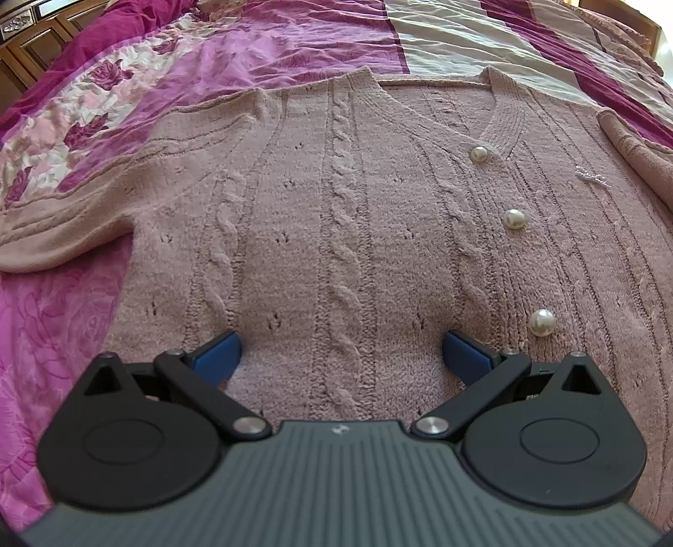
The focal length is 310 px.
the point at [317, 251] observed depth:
16.7 cm
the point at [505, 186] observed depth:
18.8 cm
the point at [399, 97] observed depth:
28.5 cm
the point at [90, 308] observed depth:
15.7 cm
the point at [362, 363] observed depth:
13.0 cm
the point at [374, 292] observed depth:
14.9 cm
